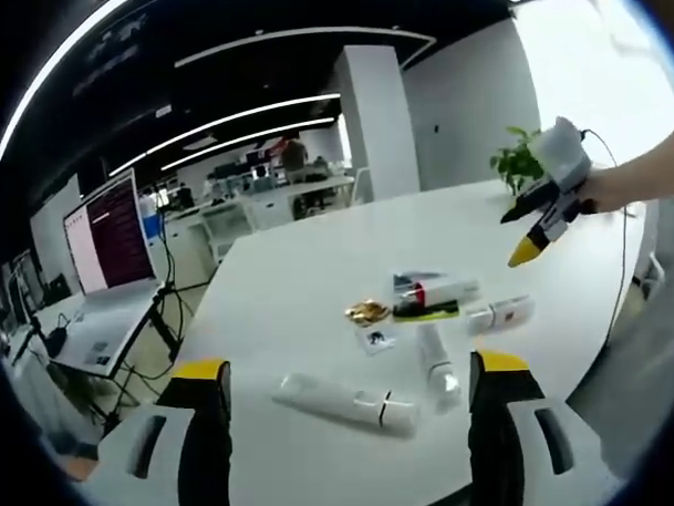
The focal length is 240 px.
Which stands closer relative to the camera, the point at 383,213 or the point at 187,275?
the point at 383,213

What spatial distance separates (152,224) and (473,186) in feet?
10.778

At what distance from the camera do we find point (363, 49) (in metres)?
2.201

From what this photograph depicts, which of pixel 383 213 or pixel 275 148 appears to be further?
pixel 275 148

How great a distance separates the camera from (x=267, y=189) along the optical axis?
3.839 meters

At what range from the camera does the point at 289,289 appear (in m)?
0.561

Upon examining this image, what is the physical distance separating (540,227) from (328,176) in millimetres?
3269

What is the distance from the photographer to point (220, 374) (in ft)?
0.272

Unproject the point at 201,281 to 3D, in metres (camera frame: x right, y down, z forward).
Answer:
(-1.626, 0.348, 2.478)

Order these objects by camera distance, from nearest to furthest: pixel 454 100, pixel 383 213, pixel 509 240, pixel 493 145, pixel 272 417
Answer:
1. pixel 272 417
2. pixel 509 240
3. pixel 383 213
4. pixel 493 145
5. pixel 454 100

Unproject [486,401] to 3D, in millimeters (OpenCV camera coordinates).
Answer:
(56, 58, 63)

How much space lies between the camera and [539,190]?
0.239 metres

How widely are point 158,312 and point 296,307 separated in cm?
43.0

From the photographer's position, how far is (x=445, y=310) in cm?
37.0

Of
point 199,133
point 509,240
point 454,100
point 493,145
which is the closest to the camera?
point 509,240

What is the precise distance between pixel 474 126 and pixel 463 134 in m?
0.240

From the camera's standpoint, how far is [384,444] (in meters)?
0.191

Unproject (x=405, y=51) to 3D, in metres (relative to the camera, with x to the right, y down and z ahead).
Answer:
(1.053, -3.235, 2.606)

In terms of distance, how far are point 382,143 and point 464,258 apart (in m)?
2.639

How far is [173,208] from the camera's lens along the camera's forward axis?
158.49 inches

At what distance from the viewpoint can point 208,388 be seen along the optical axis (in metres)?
0.073

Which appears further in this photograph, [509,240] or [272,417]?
[509,240]

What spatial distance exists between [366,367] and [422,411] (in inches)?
4.23
